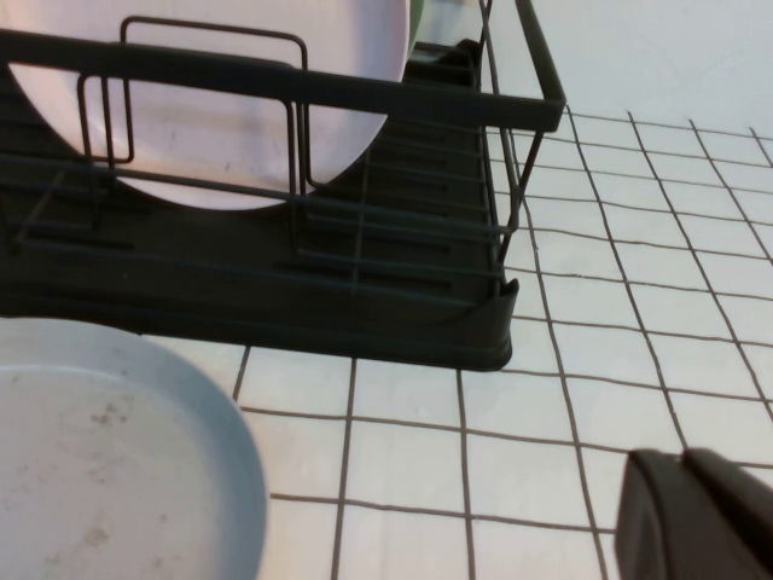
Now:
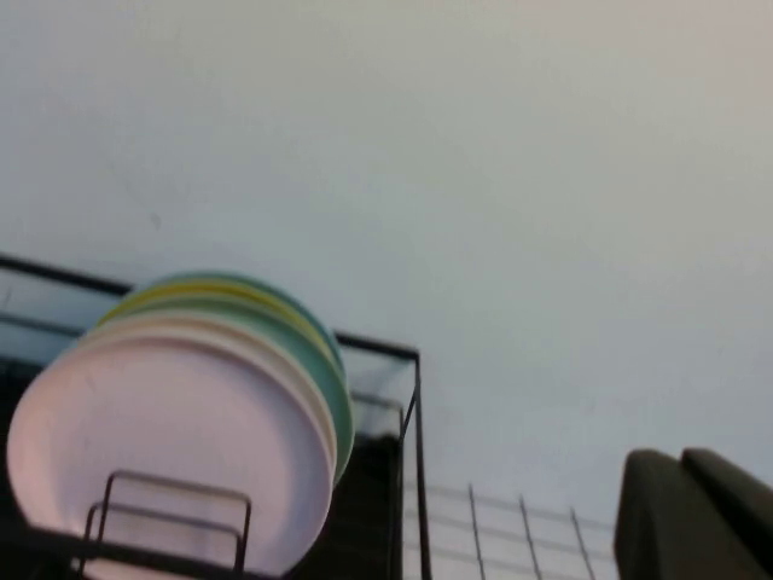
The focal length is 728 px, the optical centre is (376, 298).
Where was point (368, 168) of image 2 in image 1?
out of view
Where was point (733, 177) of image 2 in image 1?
out of view
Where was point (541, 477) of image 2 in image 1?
[657, 81]
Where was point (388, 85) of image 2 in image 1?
out of view
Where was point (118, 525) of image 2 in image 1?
[149, 109]
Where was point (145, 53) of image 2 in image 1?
out of view
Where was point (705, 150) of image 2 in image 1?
out of view
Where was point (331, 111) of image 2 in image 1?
out of view
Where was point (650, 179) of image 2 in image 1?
out of view
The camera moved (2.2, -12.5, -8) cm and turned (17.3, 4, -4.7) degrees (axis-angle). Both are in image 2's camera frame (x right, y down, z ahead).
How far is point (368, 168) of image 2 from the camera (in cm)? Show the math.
In image 1: out of view, so can't triangulate
Depth ≈ 48.6 cm
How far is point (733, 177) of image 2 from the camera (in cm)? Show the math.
In image 1: out of view, so can't triangulate
Depth ≈ 47.8 cm
